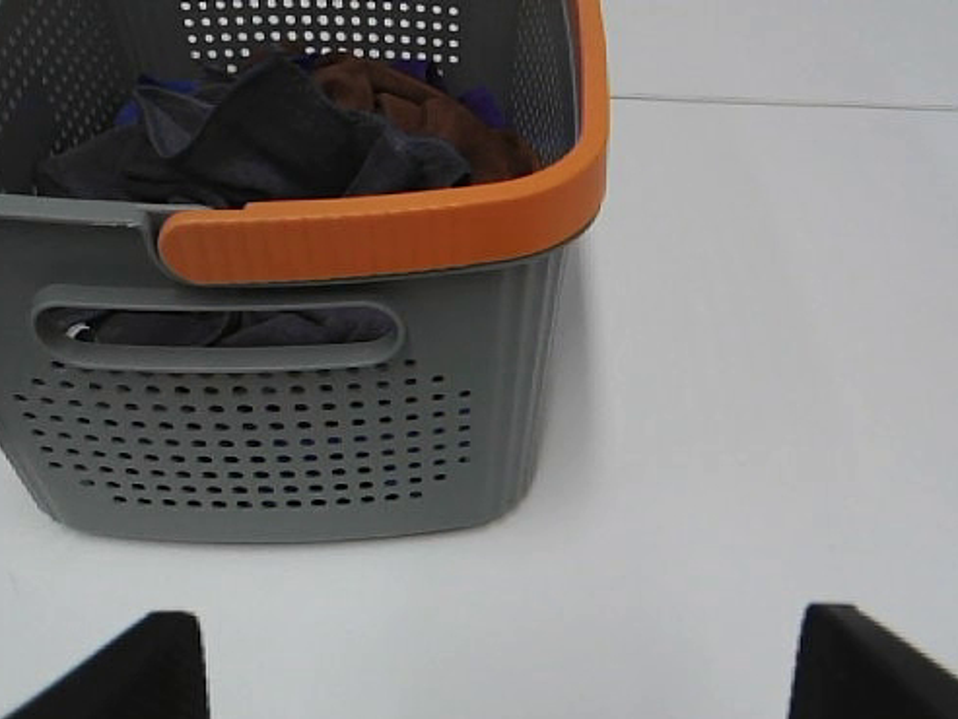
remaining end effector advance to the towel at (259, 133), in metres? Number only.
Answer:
0.35
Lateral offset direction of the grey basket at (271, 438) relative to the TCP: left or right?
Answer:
left
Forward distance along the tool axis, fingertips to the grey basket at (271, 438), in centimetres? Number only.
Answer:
24
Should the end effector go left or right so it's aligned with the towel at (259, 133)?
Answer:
left
